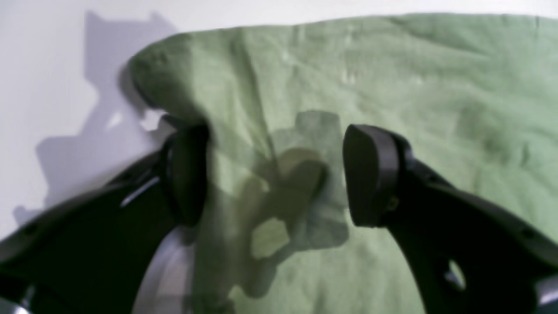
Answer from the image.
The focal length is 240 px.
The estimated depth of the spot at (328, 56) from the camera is 5.3 inches.
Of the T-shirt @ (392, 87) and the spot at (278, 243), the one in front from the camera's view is the spot at (278, 243).
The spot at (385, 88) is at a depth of 5.6 inches.
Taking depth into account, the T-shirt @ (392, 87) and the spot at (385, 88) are 0.2 inches apart.
